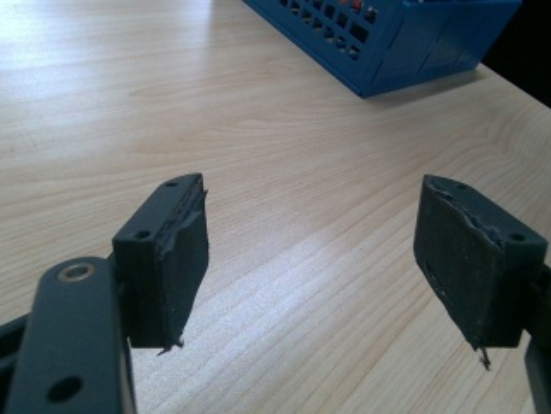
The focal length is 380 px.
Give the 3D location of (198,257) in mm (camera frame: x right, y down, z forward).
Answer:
(-20, 13, 97)

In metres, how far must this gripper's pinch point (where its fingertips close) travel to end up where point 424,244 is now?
0.036

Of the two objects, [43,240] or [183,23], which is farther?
[183,23]

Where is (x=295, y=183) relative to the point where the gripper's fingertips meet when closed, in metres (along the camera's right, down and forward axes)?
(0.005, -0.011, 0.143)

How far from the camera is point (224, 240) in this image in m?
0.206

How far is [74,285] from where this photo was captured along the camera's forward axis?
69 mm

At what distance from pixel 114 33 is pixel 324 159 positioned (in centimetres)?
20.5

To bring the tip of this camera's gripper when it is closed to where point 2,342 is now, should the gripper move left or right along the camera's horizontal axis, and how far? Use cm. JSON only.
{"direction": "left", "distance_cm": 5.5}

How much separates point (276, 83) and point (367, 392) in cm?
25.4

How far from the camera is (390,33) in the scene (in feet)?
1.020

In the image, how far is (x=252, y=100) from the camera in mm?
301

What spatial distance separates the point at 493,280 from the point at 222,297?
135 mm

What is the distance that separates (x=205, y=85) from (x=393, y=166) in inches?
6.39

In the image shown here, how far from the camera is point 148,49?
0.311 metres

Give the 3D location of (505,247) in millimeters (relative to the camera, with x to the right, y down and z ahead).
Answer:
(44, 8, 70)

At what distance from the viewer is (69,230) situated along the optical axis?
187mm

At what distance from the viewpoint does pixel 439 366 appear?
0.617 ft

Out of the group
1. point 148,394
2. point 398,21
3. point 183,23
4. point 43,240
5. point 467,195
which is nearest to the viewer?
point 467,195

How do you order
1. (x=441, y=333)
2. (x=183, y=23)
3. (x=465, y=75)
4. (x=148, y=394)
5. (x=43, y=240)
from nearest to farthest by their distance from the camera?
1. (x=148, y=394)
2. (x=43, y=240)
3. (x=441, y=333)
4. (x=183, y=23)
5. (x=465, y=75)

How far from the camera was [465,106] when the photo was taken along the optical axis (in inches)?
15.87

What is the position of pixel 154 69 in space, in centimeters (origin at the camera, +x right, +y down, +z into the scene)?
(-9.4, -10.7, 29.4)

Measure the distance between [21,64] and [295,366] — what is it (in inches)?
10.34

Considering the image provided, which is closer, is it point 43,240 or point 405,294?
point 43,240

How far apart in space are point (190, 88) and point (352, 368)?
0.744 feet

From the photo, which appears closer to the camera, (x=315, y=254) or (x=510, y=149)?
(x=315, y=254)

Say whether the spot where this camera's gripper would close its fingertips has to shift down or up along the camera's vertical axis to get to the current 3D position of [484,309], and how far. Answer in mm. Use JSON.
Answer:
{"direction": "down", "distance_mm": 26}

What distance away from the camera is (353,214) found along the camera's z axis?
0.807 feet
